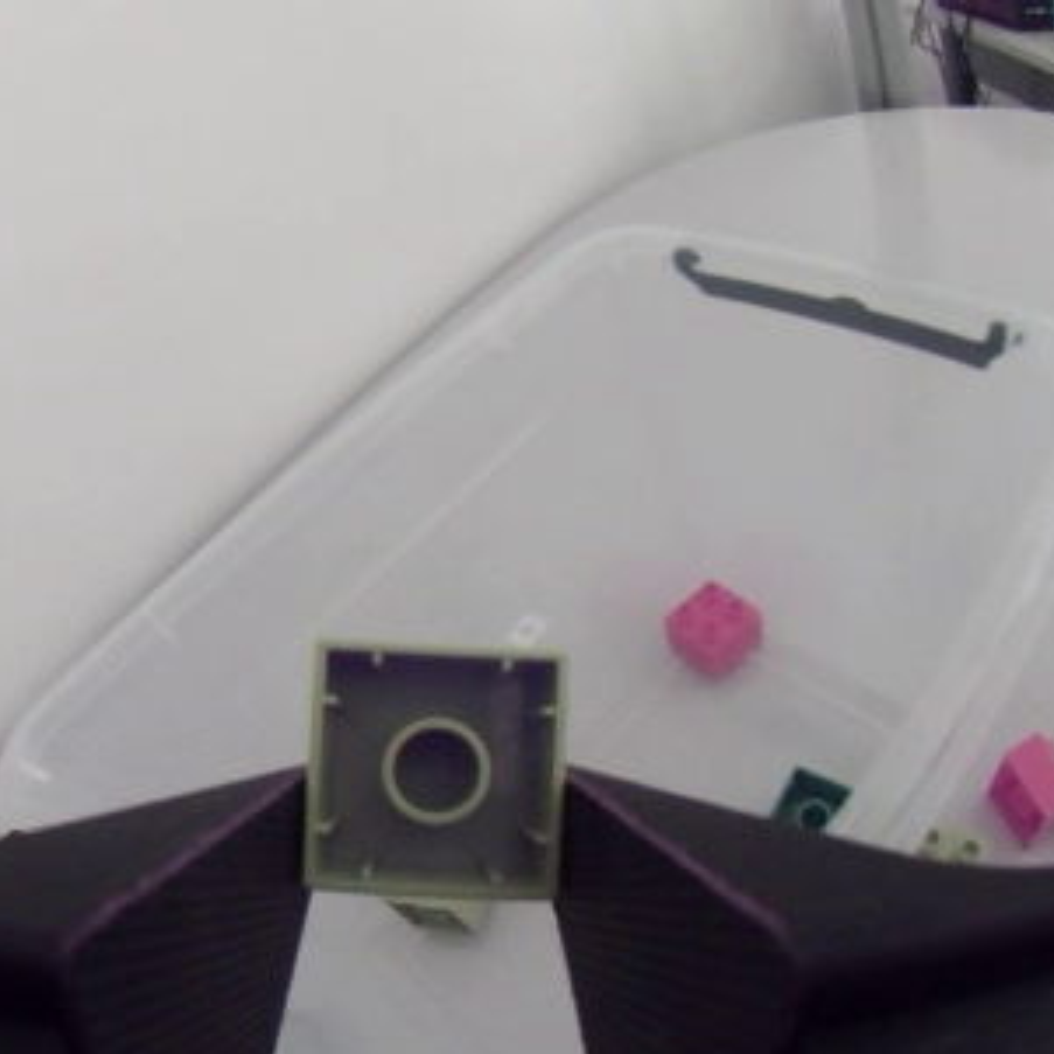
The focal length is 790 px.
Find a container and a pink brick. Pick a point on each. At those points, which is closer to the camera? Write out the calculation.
Container: pixel (884, 320), depth ~ 20.5 cm
Pink brick: pixel (716, 625), depth ~ 32.5 cm
Comparison: 20.5 < 32.5
Answer: container
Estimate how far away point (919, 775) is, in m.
0.111
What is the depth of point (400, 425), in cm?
24.5
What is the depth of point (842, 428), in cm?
25.3
